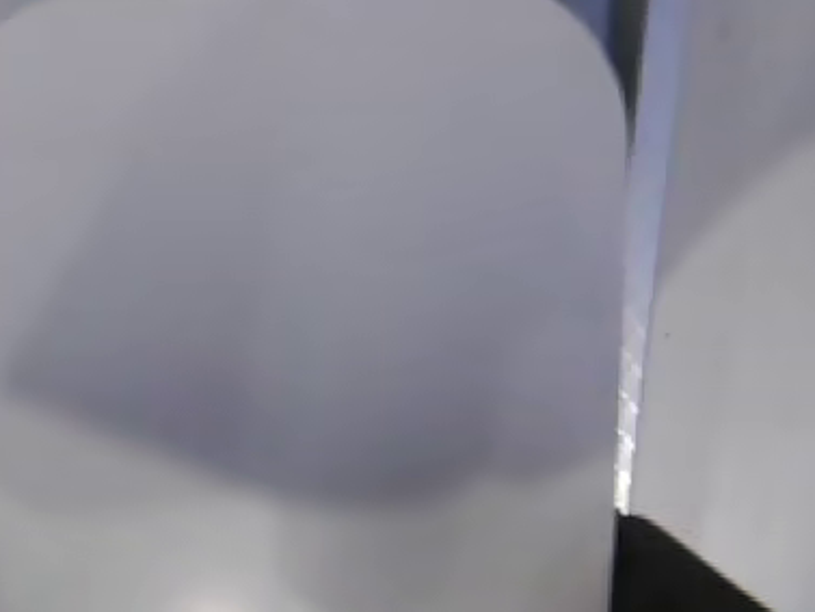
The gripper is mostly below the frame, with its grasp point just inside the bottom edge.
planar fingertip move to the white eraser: 0 cm right; 3 cm up
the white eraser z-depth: 10 cm
